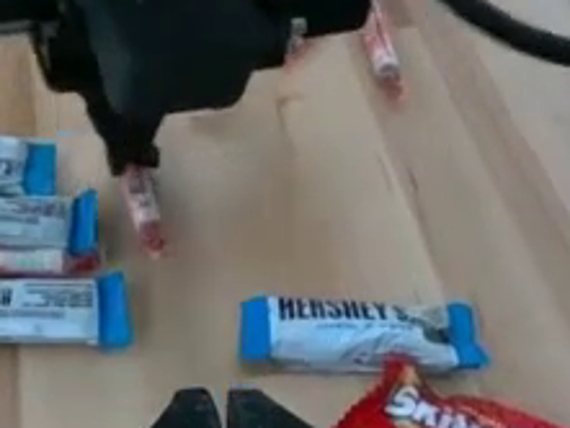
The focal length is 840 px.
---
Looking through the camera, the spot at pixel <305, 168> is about 15.8 inches away.
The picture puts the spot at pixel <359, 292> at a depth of 14.1 inches.
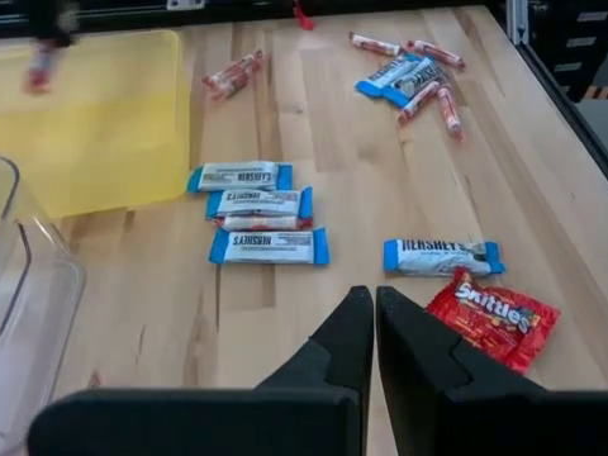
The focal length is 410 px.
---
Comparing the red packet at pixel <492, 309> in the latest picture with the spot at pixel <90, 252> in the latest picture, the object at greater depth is the spot at pixel <90, 252> in the latest picture.
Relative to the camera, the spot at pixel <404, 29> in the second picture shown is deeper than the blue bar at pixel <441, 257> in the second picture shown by 8.9 inches.
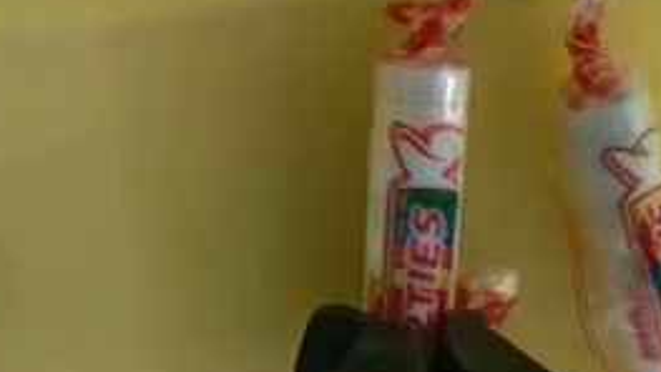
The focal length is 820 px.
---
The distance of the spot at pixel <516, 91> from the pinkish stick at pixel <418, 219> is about 1.1 inches.
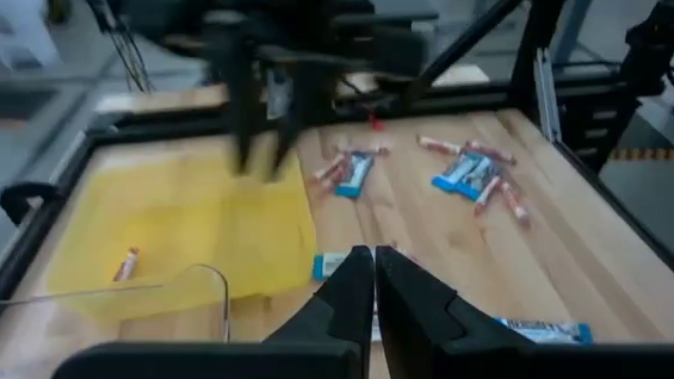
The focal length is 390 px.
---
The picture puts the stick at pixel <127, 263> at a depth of 17.2 inches.
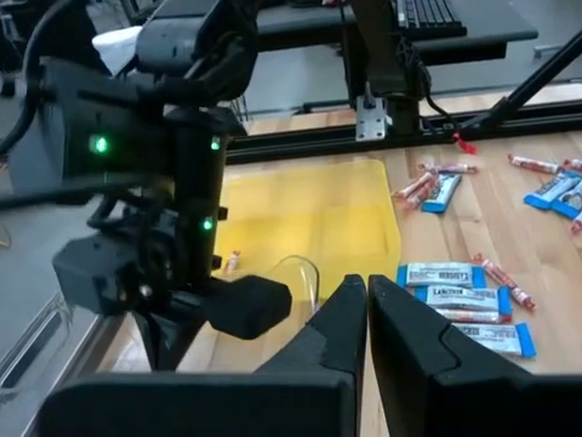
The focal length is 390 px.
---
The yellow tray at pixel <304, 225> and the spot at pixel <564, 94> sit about 21.9 inches from each other.
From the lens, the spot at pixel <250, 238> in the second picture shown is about 13.5 inches away.
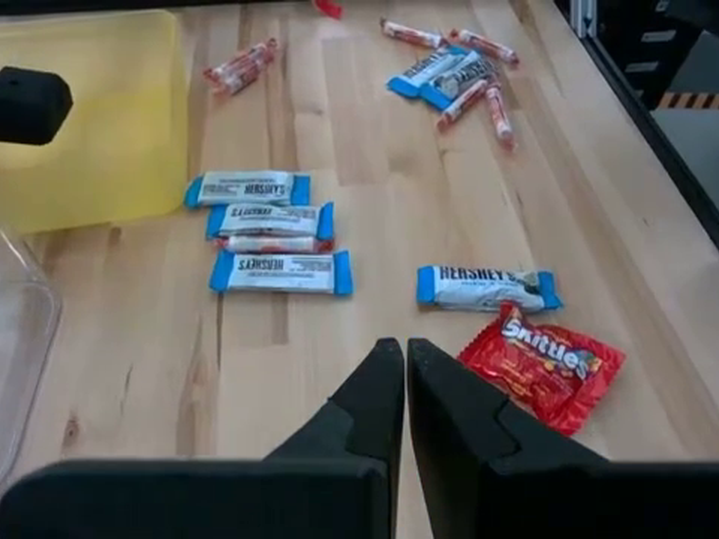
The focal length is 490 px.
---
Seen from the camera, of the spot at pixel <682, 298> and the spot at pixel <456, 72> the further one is the spot at pixel <456, 72>.
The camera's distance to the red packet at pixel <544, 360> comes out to 11.4 inches.
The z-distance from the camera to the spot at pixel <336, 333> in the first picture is 12.8 inches.
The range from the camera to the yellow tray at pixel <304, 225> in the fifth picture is 22.0 inches.
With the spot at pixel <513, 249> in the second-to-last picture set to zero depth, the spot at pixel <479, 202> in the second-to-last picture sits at 3.1 inches.
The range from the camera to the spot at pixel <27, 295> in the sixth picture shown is 13.0 inches.
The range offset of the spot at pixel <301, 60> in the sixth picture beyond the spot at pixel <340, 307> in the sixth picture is 6.4 inches.
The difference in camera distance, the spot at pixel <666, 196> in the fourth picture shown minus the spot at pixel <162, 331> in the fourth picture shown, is 52.8 inches.
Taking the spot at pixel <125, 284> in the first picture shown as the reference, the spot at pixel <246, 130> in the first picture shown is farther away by 3.0 inches.
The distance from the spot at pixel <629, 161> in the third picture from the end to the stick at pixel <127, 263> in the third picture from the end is 89.2 inches.
